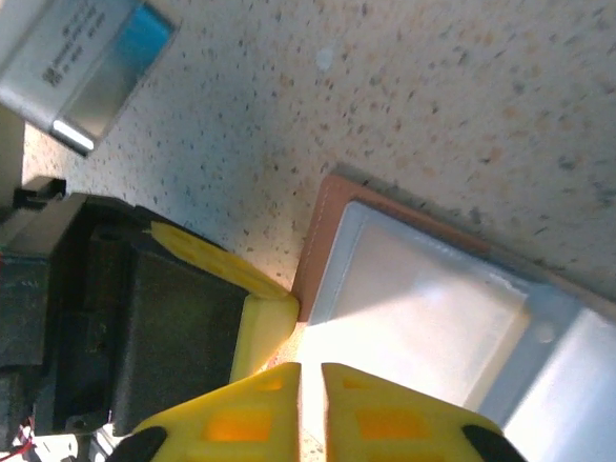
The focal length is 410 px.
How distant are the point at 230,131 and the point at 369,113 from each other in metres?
0.064

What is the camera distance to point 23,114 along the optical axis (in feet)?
0.303

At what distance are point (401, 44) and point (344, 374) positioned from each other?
9.8 cm

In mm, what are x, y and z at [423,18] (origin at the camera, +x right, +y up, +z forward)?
(34, 62, 120)

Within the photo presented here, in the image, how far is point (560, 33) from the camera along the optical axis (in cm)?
10.2

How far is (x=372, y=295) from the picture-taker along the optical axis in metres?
0.135

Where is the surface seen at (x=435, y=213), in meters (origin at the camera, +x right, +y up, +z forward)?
(0.040, 0.006, 0.128)

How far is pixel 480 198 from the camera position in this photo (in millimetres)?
120

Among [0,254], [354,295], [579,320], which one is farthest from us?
[354,295]

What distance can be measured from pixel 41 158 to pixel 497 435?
31.0 cm

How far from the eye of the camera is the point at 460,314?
118 millimetres

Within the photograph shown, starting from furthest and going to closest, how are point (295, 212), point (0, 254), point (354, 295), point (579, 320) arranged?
1. point (295, 212)
2. point (354, 295)
3. point (579, 320)
4. point (0, 254)

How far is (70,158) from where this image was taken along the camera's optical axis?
0.252m

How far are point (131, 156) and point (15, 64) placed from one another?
0.130m

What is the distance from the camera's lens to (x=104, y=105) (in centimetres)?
9.7

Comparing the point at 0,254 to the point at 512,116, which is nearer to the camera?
the point at 0,254

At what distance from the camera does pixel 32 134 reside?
277mm

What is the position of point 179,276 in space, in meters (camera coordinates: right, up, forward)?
(-0.036, -0.013, 0.114)

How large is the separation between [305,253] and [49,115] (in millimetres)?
96

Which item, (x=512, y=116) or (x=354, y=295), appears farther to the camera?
(x=354, y=295)

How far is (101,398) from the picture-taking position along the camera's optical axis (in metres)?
0.122

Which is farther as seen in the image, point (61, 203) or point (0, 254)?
point (61, 203)

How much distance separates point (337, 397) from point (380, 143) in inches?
3.42
